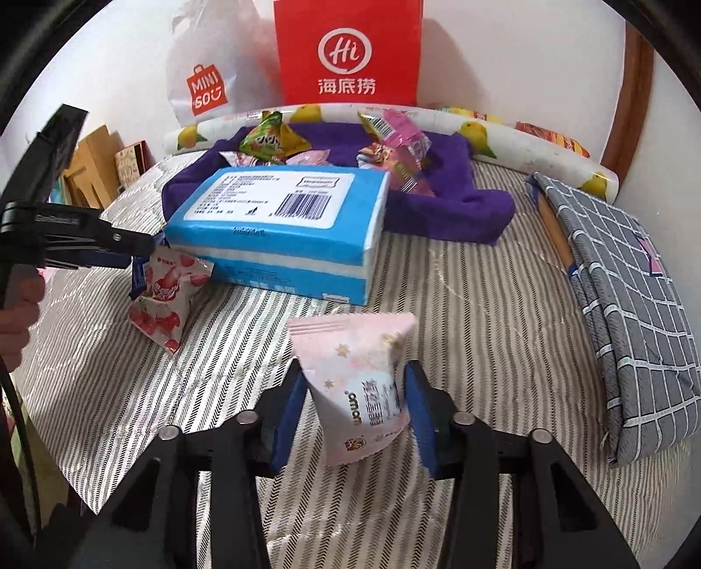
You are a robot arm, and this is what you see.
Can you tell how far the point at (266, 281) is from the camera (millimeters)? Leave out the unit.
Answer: 180
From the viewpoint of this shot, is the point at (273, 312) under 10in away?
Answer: Yes
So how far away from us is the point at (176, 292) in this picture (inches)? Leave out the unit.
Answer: 6.4
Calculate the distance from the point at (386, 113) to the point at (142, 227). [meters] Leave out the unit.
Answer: 0.354
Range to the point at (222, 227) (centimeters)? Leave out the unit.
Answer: 15.0
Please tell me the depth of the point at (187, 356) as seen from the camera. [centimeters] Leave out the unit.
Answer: 15.6
